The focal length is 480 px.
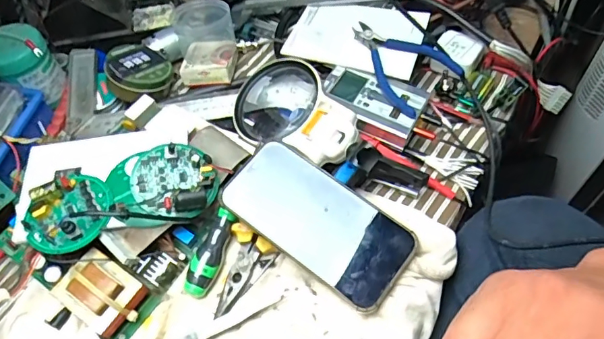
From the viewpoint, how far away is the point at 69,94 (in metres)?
0.527

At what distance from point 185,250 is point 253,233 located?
6.4 cm

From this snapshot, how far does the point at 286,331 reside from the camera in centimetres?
38.9

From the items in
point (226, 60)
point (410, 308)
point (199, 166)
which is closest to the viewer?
point (410, 308)

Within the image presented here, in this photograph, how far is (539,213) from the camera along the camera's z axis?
16.62 inches

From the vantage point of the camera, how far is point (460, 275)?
421mm

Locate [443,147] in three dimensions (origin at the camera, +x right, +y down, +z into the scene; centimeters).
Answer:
(14.2, -2.2, 47.4)

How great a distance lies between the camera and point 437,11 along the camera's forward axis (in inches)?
20.26

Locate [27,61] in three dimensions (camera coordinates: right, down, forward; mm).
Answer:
(-273, -107, 497)

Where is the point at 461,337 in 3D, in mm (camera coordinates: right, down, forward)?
(68, 71, 199)

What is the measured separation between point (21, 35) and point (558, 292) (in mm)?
530

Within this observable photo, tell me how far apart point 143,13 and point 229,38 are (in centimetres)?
13.8

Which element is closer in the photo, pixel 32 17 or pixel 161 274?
pixel 161 274

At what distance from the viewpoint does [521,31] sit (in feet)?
1.923

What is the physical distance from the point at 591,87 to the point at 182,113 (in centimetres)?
65.7

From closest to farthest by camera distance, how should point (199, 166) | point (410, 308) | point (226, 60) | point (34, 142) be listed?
1. point (410, 308)
2. point (199, 166)
3. point (34, 142)
4. point (226, 60)

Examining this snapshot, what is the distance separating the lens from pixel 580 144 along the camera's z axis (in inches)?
29.91

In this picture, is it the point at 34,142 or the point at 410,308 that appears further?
the point at 34,142

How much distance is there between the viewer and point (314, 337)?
38.4cm

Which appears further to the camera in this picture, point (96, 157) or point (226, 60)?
point (226, 60)

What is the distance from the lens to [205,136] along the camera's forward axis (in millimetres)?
454

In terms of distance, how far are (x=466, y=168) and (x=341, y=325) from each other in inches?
7.74

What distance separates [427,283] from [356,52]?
0.814 feet
